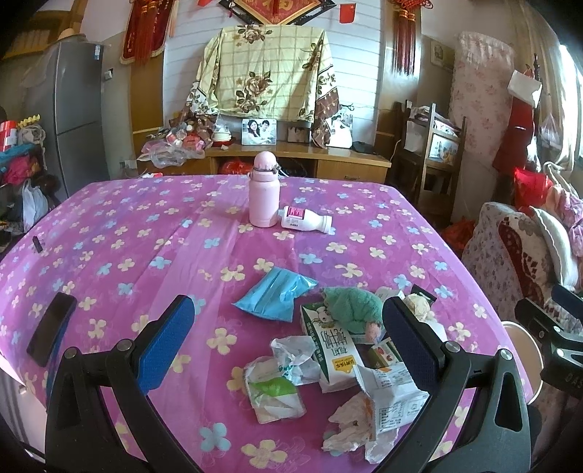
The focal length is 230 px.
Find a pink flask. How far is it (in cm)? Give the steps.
Location: (264, 195)
Opposite edges: (248, 189), (279, 190)
Size in pixels = sqrt((279 - 248)^2 + (190 - 189)^2) = 31 px
Real size: about 6.7 cm
Distance = focal length * real size / size in pixels = 230 * 6.7 / 31 = 49.7 cm
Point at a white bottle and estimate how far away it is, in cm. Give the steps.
Location: (306, 222)
Opposite edges: (279, 216), (332, 224)
Size in pixels = sqrt((332 - 279)^2 + (224 - 216)^2) = 54 px
Real size: about 11.7 cm
Distance = focal length * real size / size in pixels = 230 * 11.7 / 54 = 49.8 cm
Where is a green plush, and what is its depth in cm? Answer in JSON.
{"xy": [350, 307], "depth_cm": 24.6}
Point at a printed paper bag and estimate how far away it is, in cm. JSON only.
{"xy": [390, 397], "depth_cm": 15.8}
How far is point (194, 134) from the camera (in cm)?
132.8
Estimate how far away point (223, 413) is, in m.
0.185
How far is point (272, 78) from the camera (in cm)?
126.7
